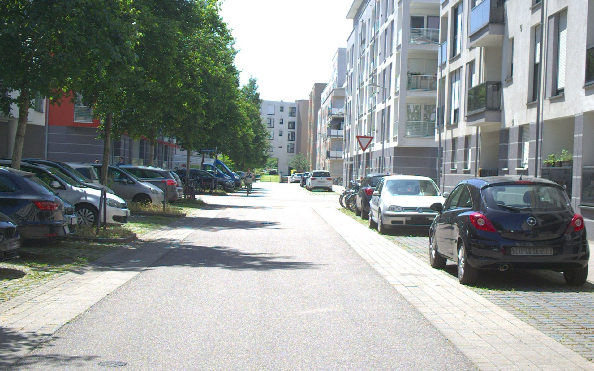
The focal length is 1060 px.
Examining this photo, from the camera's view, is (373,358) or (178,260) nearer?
(373,358)

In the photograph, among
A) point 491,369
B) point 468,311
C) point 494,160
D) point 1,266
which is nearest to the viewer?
point 491,369

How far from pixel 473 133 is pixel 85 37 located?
80.5ft

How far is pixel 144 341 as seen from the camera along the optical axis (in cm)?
903

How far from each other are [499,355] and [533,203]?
215 inches

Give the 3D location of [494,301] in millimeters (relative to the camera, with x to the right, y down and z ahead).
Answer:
(2362, 1408, 12572)

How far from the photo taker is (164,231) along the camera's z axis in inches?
1001

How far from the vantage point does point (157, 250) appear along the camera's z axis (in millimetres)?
19487

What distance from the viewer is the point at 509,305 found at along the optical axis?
12.1 m

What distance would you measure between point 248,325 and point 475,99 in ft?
106

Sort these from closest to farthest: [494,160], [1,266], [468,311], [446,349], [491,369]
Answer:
[491,369] < [446,349] < [468,311] < [1,266] < [494,160]

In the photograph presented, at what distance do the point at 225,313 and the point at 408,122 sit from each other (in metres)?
53.8

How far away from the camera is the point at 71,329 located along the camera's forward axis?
959 centimetres

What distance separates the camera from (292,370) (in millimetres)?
7942

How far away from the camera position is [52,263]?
16.0 m

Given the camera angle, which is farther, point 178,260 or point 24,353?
point 178,260

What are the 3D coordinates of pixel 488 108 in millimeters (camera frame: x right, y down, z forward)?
(6541, -2455, 35727)

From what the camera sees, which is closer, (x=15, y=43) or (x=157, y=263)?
(x=157, y=263)

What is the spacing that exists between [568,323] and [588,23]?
16.9 metres

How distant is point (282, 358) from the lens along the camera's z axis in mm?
8505

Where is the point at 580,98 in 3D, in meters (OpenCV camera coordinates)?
(7.15, -2.08, 26.54)

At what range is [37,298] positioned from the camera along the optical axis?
12.1m

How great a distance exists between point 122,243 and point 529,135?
1579 cm
